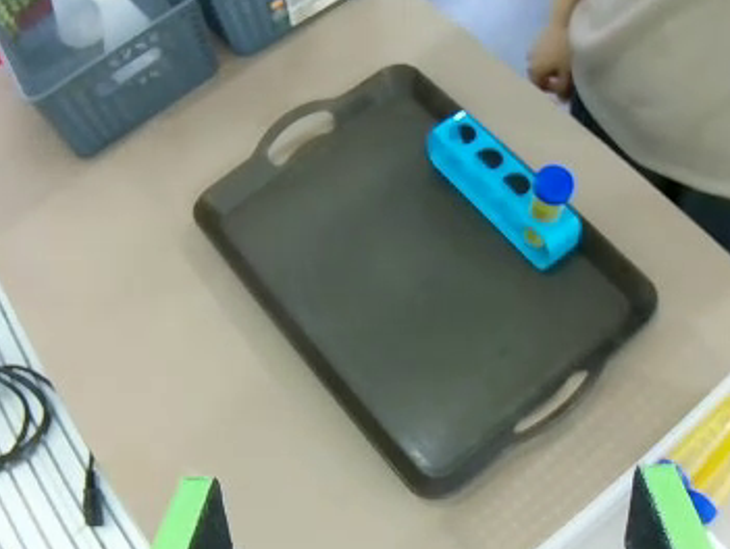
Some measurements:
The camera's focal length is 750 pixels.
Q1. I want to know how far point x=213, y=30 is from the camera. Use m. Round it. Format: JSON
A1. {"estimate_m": 0.89}

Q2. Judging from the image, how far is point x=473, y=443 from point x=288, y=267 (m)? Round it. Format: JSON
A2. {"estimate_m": 0.25}

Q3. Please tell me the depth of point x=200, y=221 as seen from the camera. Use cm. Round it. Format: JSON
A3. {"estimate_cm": 74}

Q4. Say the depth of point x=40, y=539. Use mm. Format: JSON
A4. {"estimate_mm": 788}

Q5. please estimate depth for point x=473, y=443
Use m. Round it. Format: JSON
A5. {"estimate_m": 0.64}

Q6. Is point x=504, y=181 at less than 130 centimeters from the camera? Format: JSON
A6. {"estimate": true}

